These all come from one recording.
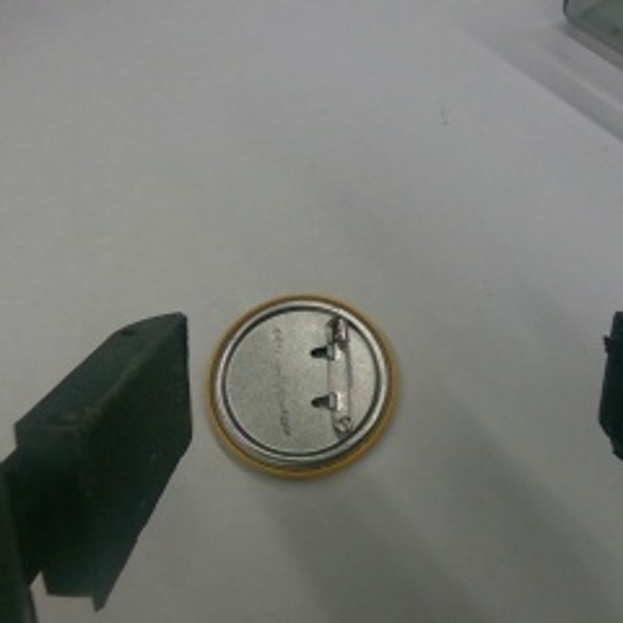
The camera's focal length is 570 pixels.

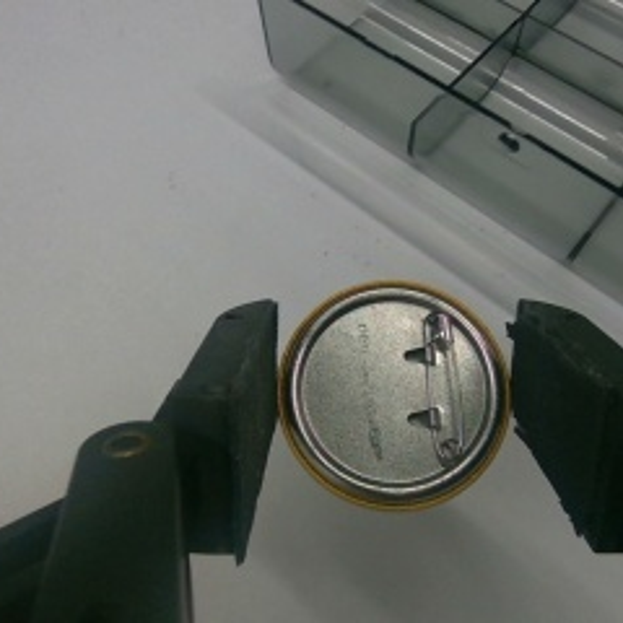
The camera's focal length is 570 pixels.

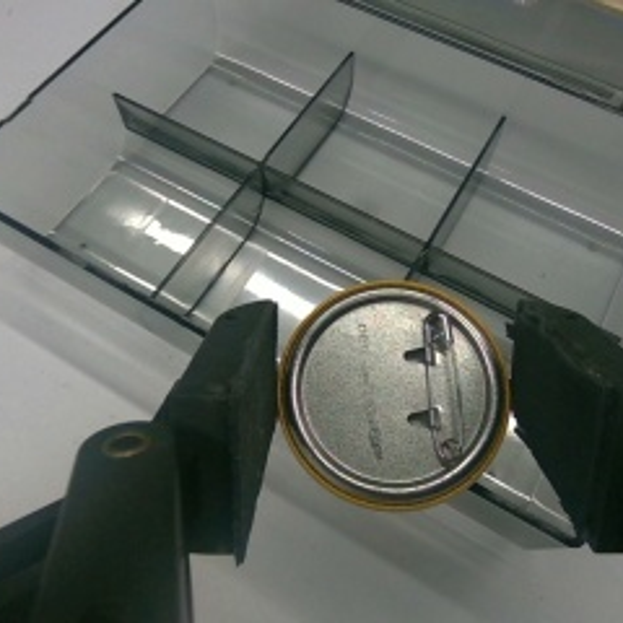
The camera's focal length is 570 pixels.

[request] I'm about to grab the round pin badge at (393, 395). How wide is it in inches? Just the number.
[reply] 1.5
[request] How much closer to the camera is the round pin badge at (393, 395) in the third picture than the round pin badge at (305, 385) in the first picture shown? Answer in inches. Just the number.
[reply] 1.5
